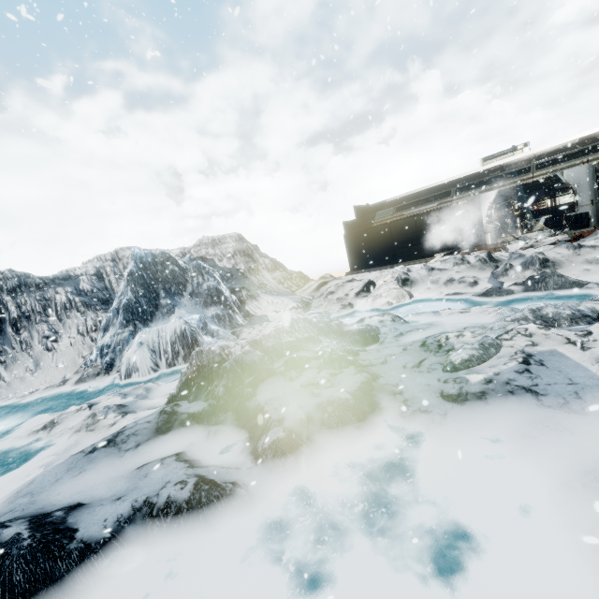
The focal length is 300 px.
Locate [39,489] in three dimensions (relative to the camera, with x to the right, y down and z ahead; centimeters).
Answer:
(-381, 279, 439)

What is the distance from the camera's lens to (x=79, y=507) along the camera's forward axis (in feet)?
12.0

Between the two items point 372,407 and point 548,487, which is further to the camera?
point 372,407

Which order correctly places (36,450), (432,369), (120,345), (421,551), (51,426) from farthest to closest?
(120,345)
(51,426)
(36,450)
(432,369)
(421,551)

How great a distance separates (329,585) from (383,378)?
10.5 feet

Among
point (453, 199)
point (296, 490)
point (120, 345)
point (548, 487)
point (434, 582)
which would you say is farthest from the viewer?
point (453, 199)

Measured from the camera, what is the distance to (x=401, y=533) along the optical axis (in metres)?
2.87

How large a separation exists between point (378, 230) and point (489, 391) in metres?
16.5

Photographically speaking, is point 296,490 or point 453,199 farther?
point 453,199

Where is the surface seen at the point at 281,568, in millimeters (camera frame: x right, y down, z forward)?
(-171, 2527, 2812)

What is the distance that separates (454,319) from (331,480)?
6.46 metres

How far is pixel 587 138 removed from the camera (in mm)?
14250

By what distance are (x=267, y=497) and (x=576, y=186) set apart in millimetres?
16484

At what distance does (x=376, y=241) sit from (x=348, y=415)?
55.6 feet

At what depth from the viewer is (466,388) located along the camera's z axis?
441 centimetres

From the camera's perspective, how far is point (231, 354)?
6.48 meters

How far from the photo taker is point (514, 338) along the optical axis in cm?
540

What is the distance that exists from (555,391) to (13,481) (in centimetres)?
840

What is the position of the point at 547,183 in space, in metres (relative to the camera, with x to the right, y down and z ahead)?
(15.76, -7.33, 19.00)

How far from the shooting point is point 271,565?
2.86 m

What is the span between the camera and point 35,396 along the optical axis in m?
10.3

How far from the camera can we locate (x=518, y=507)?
281 centimetres

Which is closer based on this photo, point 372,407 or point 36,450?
point 372,407
